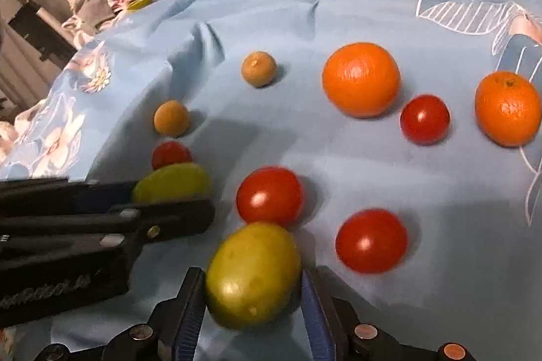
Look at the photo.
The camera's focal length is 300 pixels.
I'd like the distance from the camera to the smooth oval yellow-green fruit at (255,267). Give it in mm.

104 millimetres

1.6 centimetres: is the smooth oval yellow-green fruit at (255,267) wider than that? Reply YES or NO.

YES

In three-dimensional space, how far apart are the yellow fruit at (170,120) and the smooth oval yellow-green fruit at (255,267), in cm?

13.8 centimetres

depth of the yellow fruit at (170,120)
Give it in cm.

20.2 centimetres

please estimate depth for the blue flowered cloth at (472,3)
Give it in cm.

15.4 centimetres

